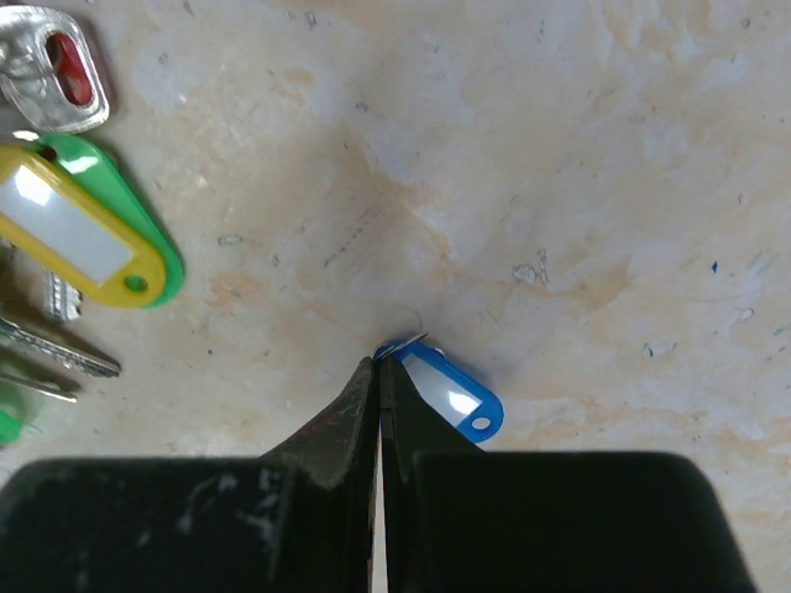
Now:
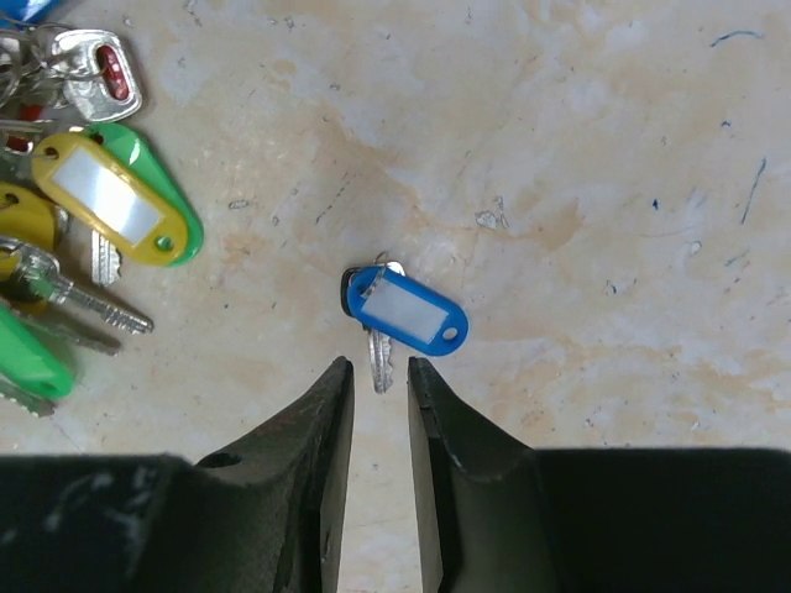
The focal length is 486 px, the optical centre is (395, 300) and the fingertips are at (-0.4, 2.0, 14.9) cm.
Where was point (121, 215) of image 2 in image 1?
[81, 248]
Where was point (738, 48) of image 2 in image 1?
out of view
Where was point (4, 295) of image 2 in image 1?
out of view
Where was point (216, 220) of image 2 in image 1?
[202, 257]
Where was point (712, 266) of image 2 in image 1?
[760, 334]
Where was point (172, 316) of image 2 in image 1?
[144, 361]
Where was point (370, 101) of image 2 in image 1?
[403, 128]
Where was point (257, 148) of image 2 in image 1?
[258, 175]
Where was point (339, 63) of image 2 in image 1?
[370, 77]
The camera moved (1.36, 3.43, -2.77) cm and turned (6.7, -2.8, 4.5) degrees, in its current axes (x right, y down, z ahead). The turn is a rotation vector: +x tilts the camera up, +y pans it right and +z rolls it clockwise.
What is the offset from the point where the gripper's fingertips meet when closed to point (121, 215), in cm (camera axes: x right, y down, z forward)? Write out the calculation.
In image 1: (81, 248)
Lens distortion: small
Corrected for the turn = (81, 248) rotated by (-6.7, 2.8, -4.5) degrees = (114, 329)
Shift in y = 329 - 215 = 114 px
Pixels from centre = 329 - 300 = 29 px
Depth = (focal length * move down - pixels from centre * move ahead) / shift = (486 * 3.43 - 29 * (-2.77)) / 114 = (1666.98 - (-80.33)) / 114 = 1747.31 / 114 = 15.3 cm
Right of the camera = (x - centre x) * depth / focal length = (121 - 395) * 15.3 / 486 = -8.6 cm
Down from the camera = (y - centre y) * depth / focal length = (215 - 300) * 15.3 / 486 = -2.7 cm
From the fingertips = (right, down, depth) - fingertips = (-8.6, -2.7, 15.3) - (-0.4, 2.0, 14.9) = (-8.2, -4.7, 0.4) cm
Is that point where the fingertips would close? no
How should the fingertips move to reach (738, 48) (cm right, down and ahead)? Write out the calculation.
In image 1: out of view, so can't triangulate
Estimated depth ≈ 16.3 cm
Right of the camera ≈ 11.7 cm
Down from the camera ≈ -8.6 cm
From the fingertips = (right, down, depth) - fingertips = (11.7, -8.6, 16.3) - (-0.4, 2.0, 14.9) = (12.1, -10.6, 1.4) cm
Is that point where the fingertips would close? no
